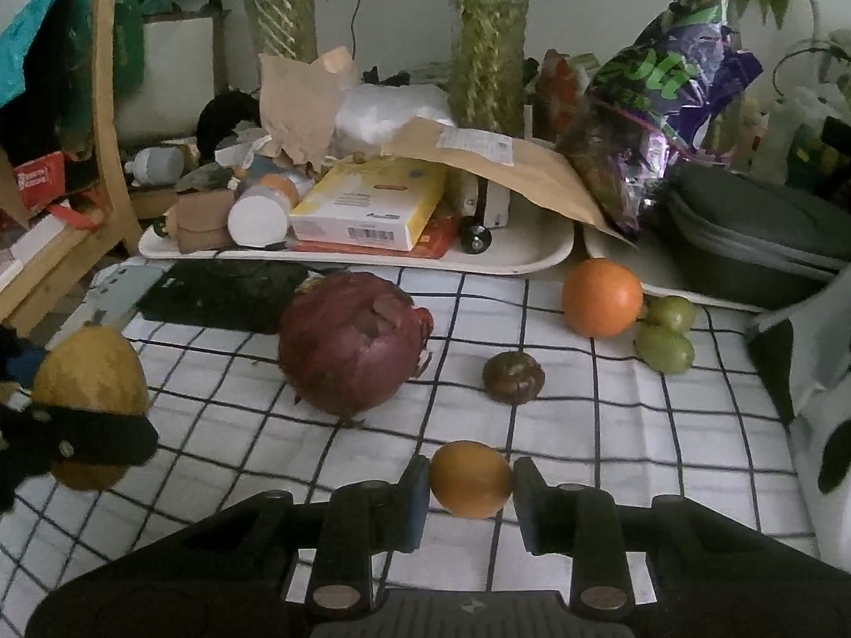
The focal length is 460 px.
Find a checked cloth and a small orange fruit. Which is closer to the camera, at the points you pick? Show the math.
Checked cloth: pixel (599, 420), depth ≈ 24.4 cm
Small orange fruit: pixel (471, 487), depth ≈ 13.8 cm
Compare the depths: 13.8 < 24.4
Answer: small orange fruit
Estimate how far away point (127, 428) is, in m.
0.119
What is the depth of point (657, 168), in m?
0.316
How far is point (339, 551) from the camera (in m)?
0.069
